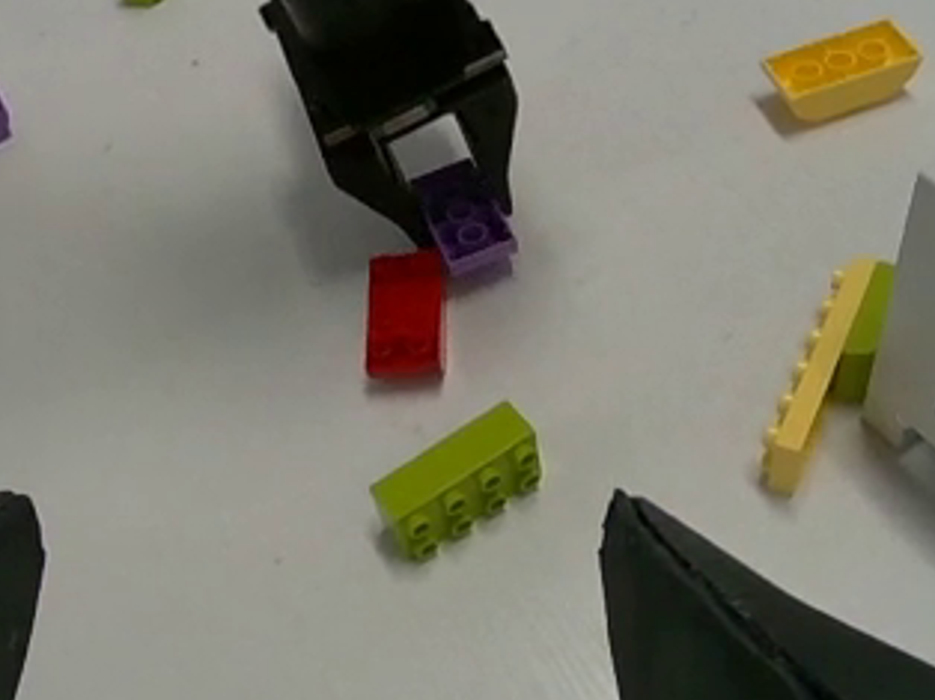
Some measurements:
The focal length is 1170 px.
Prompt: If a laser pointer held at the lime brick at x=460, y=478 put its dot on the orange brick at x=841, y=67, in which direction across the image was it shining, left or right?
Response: Right

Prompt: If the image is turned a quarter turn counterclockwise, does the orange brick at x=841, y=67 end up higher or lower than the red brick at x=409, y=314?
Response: Higher

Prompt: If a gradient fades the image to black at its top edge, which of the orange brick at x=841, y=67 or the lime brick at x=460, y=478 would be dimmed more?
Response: The orange brick

